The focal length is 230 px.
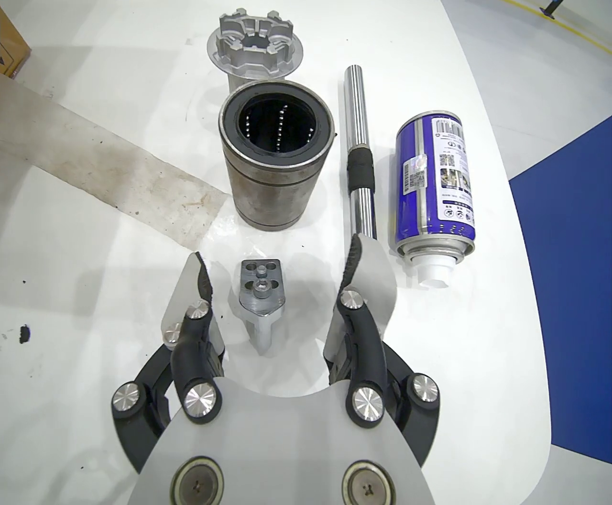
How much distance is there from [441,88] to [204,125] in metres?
0.23

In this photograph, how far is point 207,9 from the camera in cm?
21.7

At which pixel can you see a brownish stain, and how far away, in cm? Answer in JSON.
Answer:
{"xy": [125, 176], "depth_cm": 15.9}

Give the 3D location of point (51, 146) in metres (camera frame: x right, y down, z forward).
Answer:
(-0.175, -0.079, 0.159)

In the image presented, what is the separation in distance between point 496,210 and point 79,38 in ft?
1.32

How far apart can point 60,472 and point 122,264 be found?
0.11 meters

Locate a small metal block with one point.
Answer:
(260, 295)

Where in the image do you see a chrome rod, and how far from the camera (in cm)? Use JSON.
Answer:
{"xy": [360, 149], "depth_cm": 16.2}

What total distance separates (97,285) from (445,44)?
41.0cm

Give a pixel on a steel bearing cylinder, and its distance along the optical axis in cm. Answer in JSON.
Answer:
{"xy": [276, 156], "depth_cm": 9.8}

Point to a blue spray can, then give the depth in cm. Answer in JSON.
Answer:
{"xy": [435, 187], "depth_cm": 12.8}

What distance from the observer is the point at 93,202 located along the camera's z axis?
0.15 m

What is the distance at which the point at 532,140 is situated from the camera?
1157mm

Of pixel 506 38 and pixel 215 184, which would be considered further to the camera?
pixel 506 38

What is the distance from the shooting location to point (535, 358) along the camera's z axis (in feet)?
0.49

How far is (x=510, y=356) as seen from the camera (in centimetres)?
14.9

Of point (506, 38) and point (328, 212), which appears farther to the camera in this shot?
point (506, 38)

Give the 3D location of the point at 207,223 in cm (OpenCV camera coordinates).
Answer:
(-5.7, -1.9, 15.6)

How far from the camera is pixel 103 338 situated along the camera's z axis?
0.13 metres

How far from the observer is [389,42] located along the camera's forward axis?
228 millimetres

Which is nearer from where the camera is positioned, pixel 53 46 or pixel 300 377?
pixel 300 377

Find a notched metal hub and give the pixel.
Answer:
(256, 45)

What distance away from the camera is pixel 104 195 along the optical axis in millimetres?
154
